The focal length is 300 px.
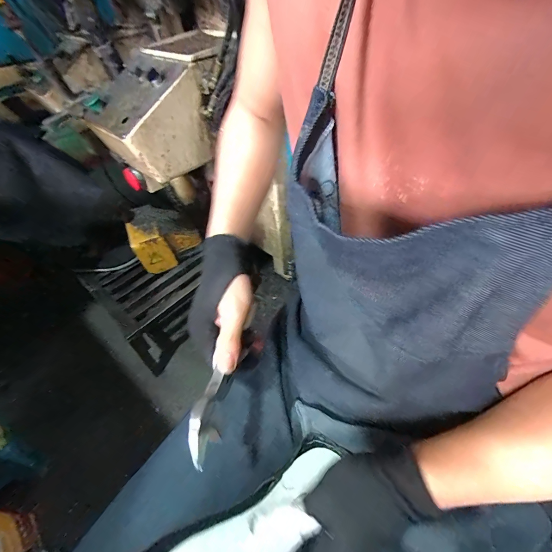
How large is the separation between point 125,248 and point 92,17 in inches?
26.79

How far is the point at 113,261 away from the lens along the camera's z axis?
1.104m

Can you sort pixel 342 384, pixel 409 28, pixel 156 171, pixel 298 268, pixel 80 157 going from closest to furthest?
pixel 409 28, pixel 342 384, pixel 298 268, pixel 156 171, pixel 80 157

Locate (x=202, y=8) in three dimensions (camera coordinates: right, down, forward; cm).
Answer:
(-18.9, -68.6, 76.2)

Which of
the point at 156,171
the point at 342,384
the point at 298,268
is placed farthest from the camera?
the point at 156,171

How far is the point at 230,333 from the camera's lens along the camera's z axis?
0.285 meters

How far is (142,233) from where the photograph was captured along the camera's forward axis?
1.019m

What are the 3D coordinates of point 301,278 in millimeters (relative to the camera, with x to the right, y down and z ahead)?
(30, 3, 349)

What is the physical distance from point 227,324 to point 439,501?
22.0cm

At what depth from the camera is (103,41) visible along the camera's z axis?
32.99 inches

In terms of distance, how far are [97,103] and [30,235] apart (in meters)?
0.506

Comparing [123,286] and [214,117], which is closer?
[214,117]

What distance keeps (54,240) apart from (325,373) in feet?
3.618

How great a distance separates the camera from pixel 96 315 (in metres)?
1.059

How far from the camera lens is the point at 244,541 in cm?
23.5

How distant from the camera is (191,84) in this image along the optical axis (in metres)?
0.657

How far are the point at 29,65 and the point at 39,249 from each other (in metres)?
0.749

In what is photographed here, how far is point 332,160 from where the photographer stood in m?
0.208

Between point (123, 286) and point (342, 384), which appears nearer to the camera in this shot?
point (342, 384)

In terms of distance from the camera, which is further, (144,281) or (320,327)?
(144,281)

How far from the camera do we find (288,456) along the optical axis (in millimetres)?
320

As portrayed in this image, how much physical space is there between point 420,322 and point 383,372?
0.235 feet

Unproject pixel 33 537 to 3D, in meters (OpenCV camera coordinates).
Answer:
(-0.595, 0.642, 0.731)
